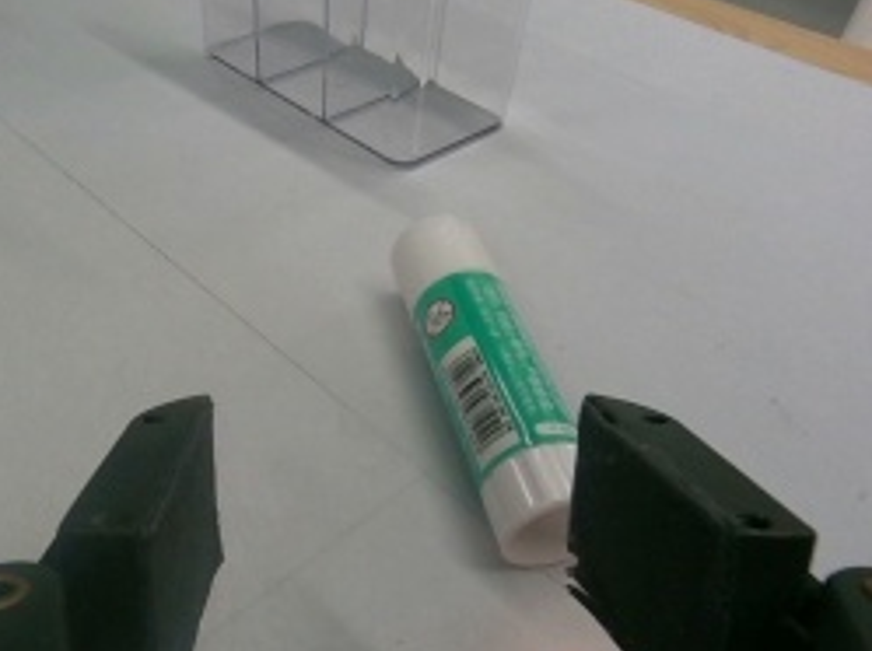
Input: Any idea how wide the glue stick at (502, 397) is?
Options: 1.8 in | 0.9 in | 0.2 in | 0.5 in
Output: 0.9 in
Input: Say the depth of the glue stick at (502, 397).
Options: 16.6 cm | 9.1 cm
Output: 16.6 cm
